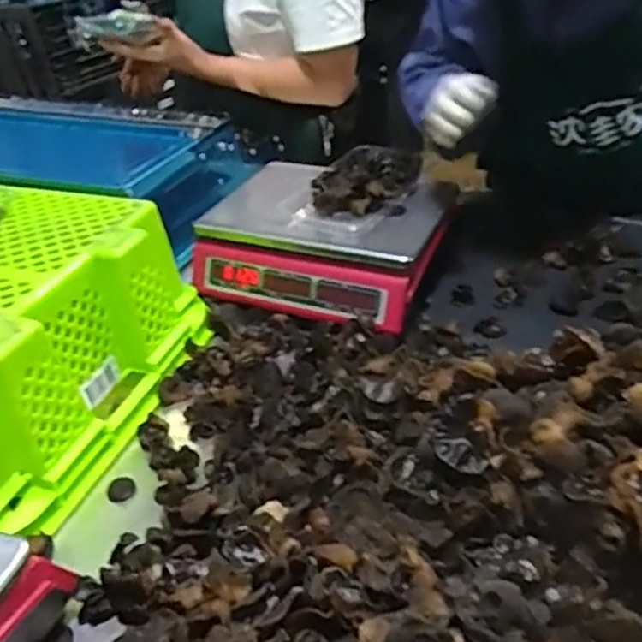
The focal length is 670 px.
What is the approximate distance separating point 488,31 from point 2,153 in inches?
30.61

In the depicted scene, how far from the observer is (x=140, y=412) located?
0.71m

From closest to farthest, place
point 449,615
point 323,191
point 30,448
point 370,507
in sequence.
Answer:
point 449,615, point 370,507, point 30,448, point 323,191

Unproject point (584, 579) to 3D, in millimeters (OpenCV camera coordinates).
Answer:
(170, 167, 434)

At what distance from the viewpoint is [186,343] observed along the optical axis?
78.2 centimetres

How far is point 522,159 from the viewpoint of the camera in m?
1.07

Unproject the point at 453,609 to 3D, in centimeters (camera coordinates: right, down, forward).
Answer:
(8.0, 17.5, 40.7)

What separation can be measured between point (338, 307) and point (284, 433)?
21.8 centimetres

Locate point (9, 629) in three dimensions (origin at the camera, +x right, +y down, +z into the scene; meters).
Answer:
(-0.210, 0.208, 0.454)

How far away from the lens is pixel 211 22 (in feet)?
4.04

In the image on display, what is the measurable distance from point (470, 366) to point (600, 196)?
687 millimetres

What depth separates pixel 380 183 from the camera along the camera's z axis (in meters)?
0.83

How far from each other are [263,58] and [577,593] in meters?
1.01

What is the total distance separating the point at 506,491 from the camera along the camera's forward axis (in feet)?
1.51

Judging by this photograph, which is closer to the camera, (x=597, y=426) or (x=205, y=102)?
(x=597, y=426)

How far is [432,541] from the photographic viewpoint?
0.45m

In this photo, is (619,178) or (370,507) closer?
(370,507)

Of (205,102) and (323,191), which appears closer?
(323,191)

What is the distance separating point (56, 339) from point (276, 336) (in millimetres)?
253

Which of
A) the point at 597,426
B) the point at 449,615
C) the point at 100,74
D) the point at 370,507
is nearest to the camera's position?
the point at 449,615

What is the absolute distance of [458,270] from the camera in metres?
0.90

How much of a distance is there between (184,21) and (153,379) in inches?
29.69

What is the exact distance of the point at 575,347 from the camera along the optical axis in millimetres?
496
